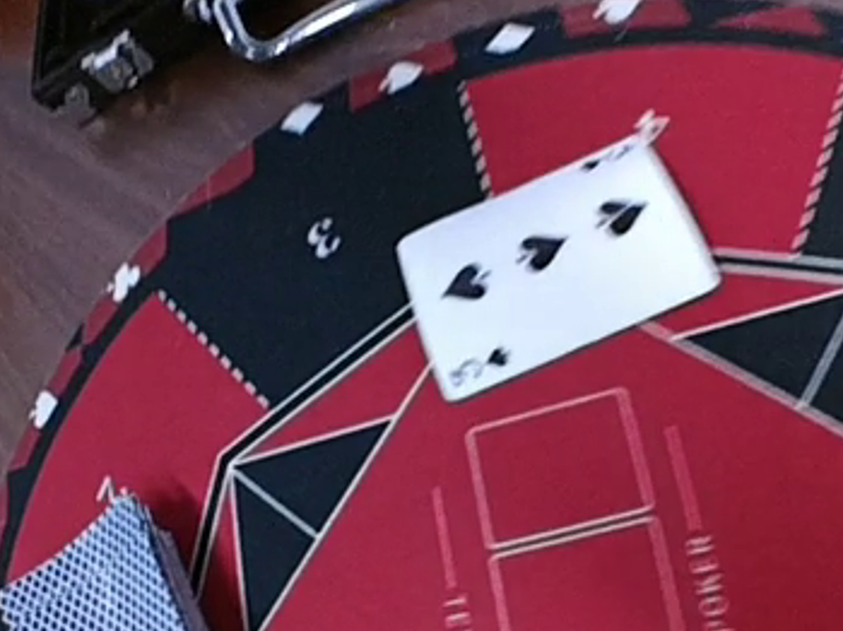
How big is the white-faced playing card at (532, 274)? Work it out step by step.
Actual size ~ 8.7 cm
Endpoints: (418, 324), (688, 208)
Size in the image = sqrt((688 - 418)**2 + (324 - 208)**2) = 294 px
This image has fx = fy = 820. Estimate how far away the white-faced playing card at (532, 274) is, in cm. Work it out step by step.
Depth = focal length * actual size / size in the image = 820 * 8.7 / 294 = 24.3 cm
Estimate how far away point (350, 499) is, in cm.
24.1
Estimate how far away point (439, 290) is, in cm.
24.5
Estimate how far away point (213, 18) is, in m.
0.304
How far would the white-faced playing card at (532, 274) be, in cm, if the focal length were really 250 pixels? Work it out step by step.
Depth = focal length * actual size / size in the image = 250 * 8.7 / 294 = 7.4 cm
